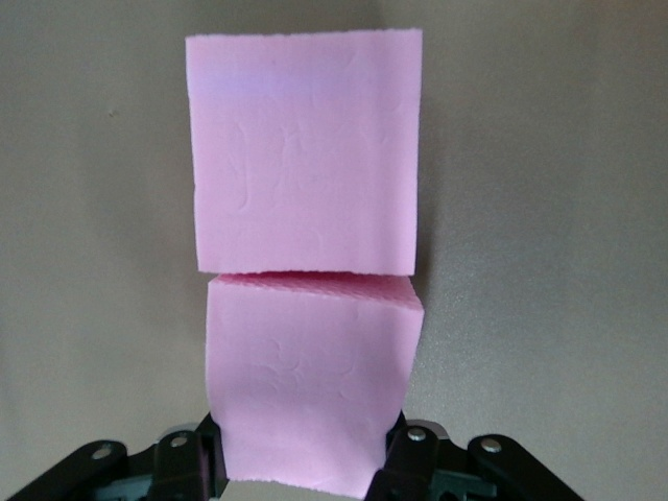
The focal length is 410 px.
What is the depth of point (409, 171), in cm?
10.4
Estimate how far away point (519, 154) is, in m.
0.160
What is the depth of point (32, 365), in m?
0.188
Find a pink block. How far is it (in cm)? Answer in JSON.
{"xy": [305, 119], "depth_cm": 10.3}
